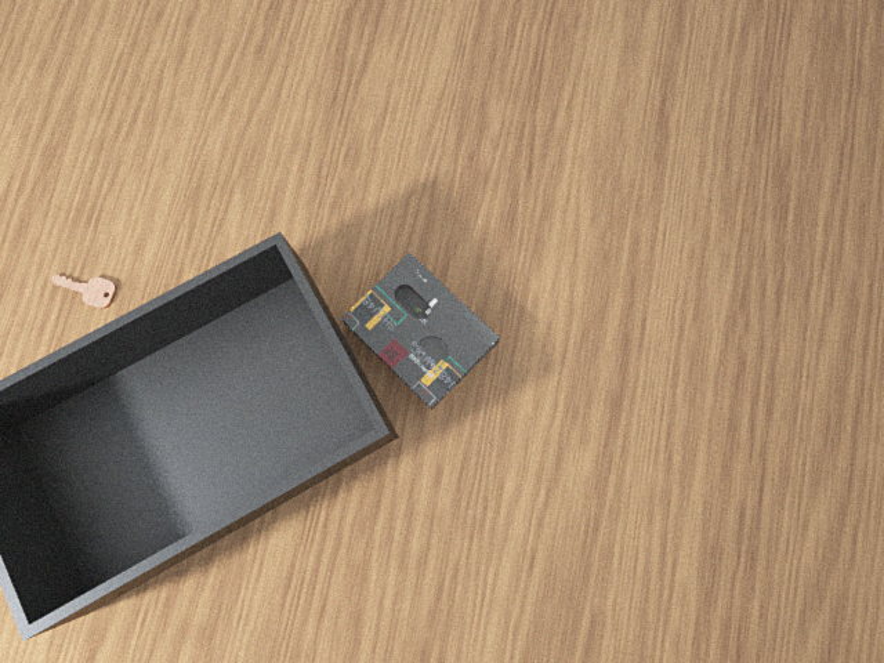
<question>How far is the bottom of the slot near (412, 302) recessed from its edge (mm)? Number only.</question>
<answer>10</answer>
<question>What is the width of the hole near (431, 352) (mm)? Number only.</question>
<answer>20</answer>
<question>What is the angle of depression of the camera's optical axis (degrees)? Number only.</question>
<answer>79</answer>
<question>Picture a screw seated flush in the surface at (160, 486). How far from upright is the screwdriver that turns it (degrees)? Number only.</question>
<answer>0</answer>
